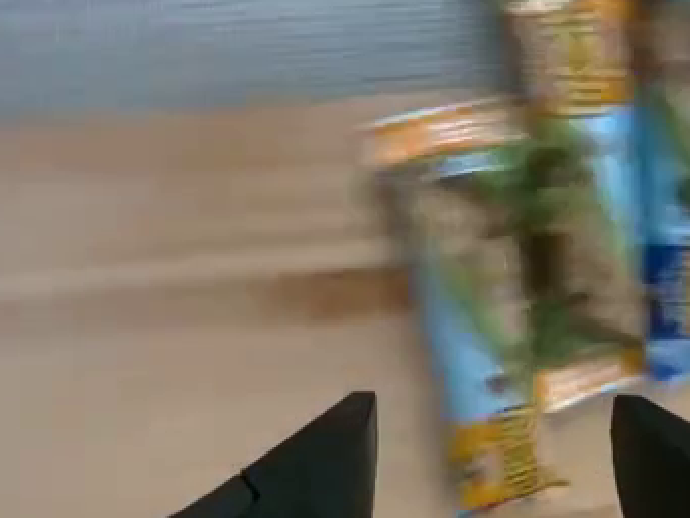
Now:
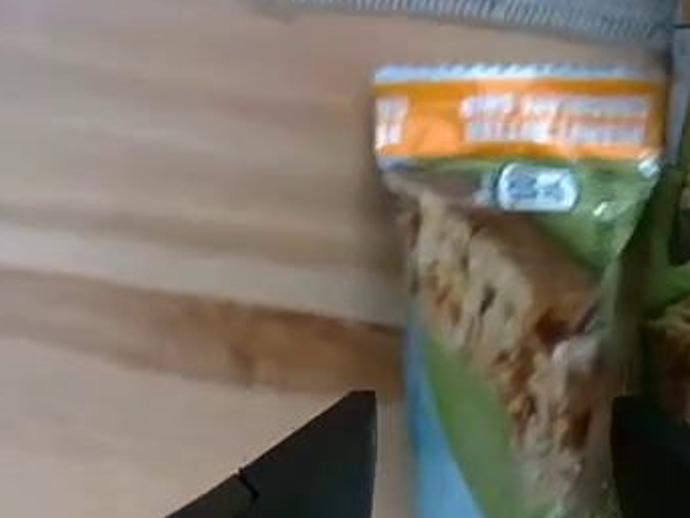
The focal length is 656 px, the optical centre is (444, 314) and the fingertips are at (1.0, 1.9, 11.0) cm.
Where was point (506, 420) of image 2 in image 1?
[483, 288]
